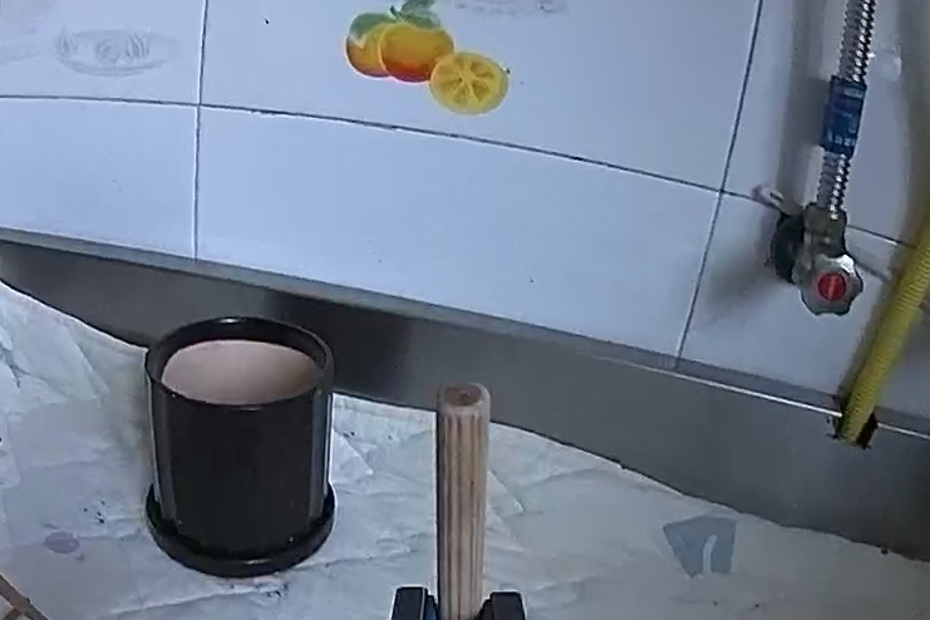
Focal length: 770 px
Operator: Which vertical line of a 3x3 composition grid lies closer to the yellow pipe located at <875, 358>: left or right?
Robot: right
Operator: Asked which side of the yellow pipe located at <875, 358> the black cup located at <241, 500> is on, which answer would be the truth, right or left?
Robot: left
Operator: Suppose a robot must pull the black cup located at <241, 500>, not push it, so it lines up with the image centre. Which side of the black cup located at <241, 500> should the gripper hold, left or right?
Robot: right
